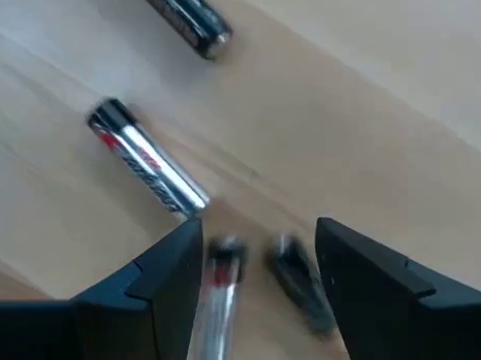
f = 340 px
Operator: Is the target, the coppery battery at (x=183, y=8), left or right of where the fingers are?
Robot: Left
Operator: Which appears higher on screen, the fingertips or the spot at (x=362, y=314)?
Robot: The fingertips
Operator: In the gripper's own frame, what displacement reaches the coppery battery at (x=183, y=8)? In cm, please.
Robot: Left: 2.6 centimeters, up: 6.8 centimeters, forward: 2.5 centimeters
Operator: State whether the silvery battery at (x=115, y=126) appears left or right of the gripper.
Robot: Left
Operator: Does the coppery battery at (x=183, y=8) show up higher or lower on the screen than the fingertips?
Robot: Higher
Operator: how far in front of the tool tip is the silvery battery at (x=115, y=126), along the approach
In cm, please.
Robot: About 1.5 centimeters
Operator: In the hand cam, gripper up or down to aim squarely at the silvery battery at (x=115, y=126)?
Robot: Up
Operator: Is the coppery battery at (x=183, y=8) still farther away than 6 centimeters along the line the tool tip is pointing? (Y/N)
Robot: N
